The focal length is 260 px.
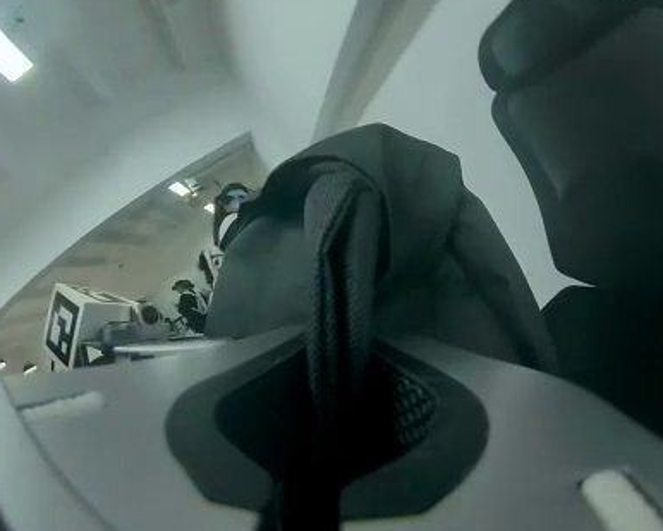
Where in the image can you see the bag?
[406,207]

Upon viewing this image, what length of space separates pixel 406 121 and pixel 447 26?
461 mm

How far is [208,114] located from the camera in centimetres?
228.7

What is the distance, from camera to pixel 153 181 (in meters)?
2.253

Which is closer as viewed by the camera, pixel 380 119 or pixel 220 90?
pixel 380 119

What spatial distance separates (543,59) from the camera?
0.342 m

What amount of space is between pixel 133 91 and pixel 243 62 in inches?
60.42

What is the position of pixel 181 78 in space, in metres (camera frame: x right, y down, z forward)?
(-1.735, -1.992, 2.173)

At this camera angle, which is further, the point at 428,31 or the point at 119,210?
the point at 119,210

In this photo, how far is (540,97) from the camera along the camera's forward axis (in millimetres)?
415

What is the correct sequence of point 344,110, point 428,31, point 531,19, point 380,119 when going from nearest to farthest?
point 531,19 → point 428,31 → point 380,119 → point 344,110

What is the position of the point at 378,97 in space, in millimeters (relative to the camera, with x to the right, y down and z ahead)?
(214, -746, 987)

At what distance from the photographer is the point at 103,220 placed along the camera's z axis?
7.153ft

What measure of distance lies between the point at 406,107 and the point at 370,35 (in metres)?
0.326

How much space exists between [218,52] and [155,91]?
0.849m

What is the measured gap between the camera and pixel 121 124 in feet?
6.898

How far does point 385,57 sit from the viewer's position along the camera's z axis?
78.3 cm

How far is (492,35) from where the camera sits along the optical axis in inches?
15.40
